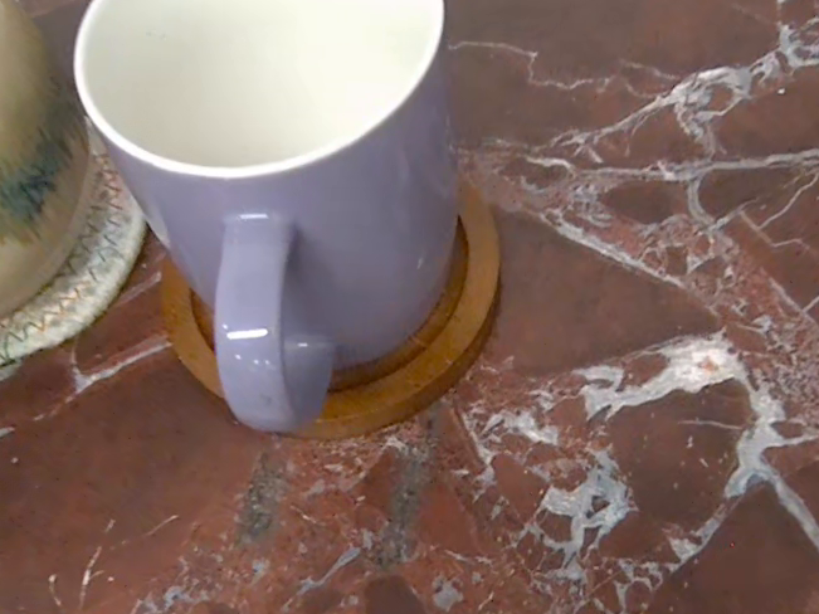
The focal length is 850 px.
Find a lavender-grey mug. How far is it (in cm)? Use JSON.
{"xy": [259, 32], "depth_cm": 24.0}
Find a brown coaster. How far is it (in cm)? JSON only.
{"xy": [376, 394], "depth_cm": 25.4}
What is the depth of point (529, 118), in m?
0.313
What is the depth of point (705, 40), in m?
0.327
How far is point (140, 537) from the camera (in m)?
0.249
